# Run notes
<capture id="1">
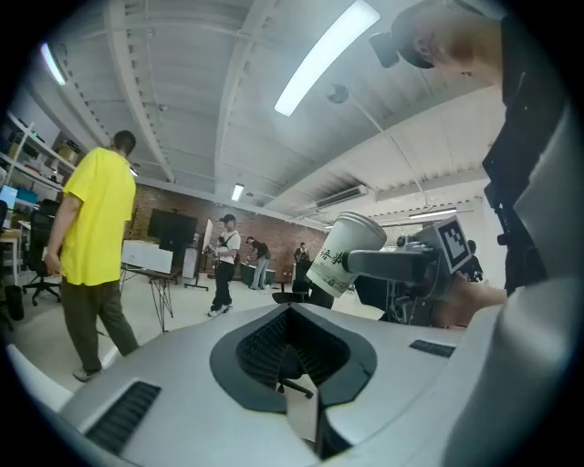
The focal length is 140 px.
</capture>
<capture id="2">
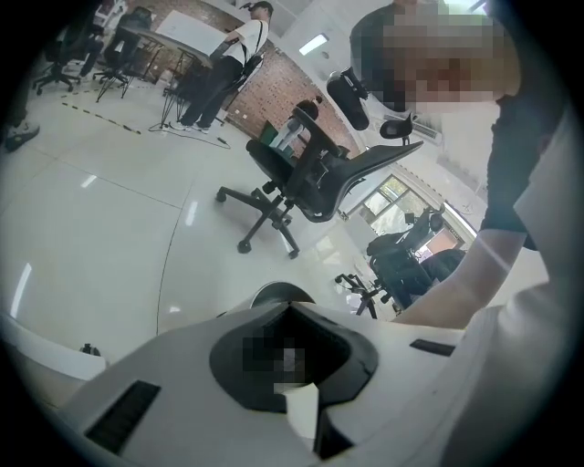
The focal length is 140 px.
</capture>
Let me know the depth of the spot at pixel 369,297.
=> 1.12 m
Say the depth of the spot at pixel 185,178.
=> 0.70 m
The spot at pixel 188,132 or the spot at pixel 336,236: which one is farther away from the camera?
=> The spot at pixel 336,236
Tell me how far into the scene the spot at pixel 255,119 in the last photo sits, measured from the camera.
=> 3.16 m
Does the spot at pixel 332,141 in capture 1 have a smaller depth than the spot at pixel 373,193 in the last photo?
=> Yep
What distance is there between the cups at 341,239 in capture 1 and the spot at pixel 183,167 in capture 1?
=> 4.38 m
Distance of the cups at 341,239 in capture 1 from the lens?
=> 0.16 m
